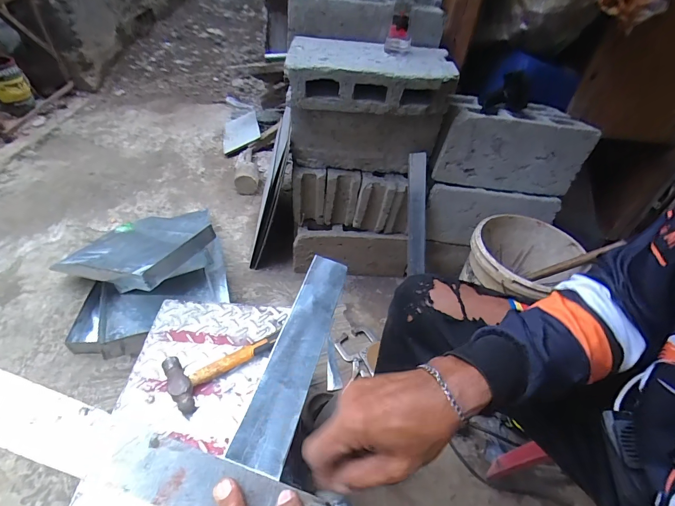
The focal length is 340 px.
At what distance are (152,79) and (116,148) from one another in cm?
86.5

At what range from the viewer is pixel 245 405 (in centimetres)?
57.3

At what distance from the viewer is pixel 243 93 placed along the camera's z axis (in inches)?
92.16

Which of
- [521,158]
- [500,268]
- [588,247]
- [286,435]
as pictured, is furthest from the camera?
[588,247]

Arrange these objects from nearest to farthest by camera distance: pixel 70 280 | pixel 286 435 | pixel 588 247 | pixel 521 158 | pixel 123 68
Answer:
1. pixel 286 435
2. pixel 521 158
3. pixel 70 280
4. pixel 588 247
5. pixel 123 68

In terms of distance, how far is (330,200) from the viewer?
105.0cm

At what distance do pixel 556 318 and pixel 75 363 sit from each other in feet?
3.607

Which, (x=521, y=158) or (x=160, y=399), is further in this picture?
(x=521, y=158)

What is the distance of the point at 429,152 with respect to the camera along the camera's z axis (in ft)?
3.282

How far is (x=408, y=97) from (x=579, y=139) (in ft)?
1.654

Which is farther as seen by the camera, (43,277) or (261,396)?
(43,277)

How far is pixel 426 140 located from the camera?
3.147 ft

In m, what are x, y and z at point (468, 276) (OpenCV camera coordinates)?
(0.380, 0.067, 0.983)

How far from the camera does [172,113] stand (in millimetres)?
2054

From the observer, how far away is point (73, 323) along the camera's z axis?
95.2 cm

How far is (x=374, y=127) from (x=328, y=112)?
0.132m

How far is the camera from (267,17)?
190.5 cm

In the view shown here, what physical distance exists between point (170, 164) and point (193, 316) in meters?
1.194

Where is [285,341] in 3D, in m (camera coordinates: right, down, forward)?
(-0.056, 0.096, 0.368)

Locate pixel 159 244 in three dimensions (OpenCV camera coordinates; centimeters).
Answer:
(-58.5, -2.8, 111.4)

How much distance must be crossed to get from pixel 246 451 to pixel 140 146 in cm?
180.4

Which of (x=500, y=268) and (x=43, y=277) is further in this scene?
(x=43, y=277)

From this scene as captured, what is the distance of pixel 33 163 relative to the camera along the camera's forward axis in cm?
147.4
